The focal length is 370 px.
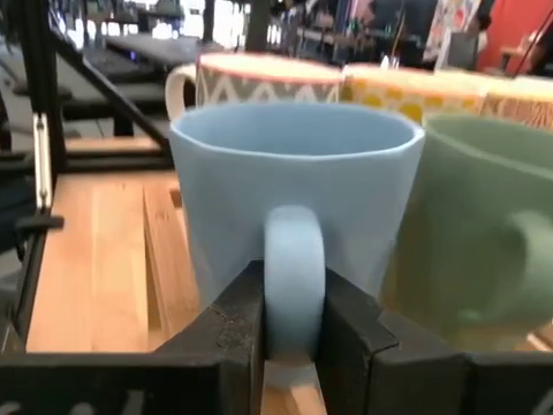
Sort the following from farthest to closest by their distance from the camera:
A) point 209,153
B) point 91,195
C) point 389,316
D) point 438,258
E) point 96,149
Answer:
point 96,149 → point 91,195 → point 438,258 → point 209,153 → point 389,316

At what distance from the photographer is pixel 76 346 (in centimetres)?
34.6

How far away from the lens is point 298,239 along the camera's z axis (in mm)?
91

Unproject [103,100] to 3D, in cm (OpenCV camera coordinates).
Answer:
(-41.3, -25.4, 85.9)

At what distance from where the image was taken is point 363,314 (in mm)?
72

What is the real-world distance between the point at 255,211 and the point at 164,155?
0.668 m

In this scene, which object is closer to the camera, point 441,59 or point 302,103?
point 302,103

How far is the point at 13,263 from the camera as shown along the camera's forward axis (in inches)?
51.71

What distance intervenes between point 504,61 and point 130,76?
461.4 centimetres

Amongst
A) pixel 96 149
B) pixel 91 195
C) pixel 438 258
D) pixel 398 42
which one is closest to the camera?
pixel 438 258

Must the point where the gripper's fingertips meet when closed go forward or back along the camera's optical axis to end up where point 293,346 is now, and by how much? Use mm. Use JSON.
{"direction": "back", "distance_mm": 23}

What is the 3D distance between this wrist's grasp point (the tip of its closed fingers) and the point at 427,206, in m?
0.078

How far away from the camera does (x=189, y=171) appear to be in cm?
11.6

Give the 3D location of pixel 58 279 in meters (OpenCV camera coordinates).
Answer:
(-0.256, 0.084, 0.417)

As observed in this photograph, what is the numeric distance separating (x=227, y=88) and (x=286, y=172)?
0.108 meters

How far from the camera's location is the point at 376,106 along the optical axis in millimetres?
210

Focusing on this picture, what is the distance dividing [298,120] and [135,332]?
30.2 centimetres

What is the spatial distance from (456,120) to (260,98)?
102mm

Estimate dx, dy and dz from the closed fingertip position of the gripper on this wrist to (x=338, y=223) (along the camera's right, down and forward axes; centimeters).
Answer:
(1.4, -1.5, 0.2)

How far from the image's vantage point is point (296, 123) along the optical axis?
182 mm

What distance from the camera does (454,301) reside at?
15.8cm

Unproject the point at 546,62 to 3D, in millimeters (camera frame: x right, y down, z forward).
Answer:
(2041, -1096, 2933)

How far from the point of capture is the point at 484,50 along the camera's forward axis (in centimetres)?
447.8

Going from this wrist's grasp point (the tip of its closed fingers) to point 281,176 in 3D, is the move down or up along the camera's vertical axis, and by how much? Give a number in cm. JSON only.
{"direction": "up", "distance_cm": 2.8}

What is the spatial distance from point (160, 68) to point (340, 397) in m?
1.089

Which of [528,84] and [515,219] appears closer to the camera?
[515,219]

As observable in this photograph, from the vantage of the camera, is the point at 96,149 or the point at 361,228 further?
the point at 96,149
